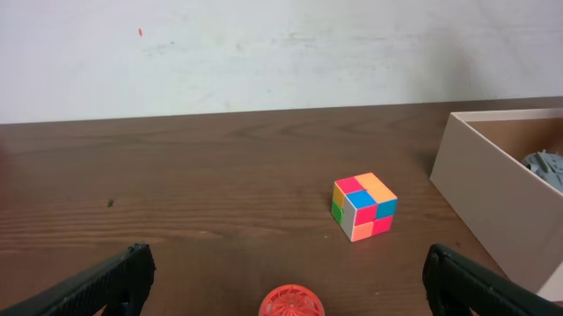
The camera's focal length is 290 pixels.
Suppose the grey toy at pixel 544,162 was accidentally set down in the orange round toy at pixel 290,301's spot. To return it, should it go left or right in this view? right
To crop the grey toy at pixel 544,162 out of the photo while keeping the orange round toy at pixel 290,301, which edge should you trim from: top or bottom? top
If the gripper drifted off the multicoloured cube at pixel 364,201 and ended up over the grey toy at pixel 544,162, which way did it drift, left or right? right
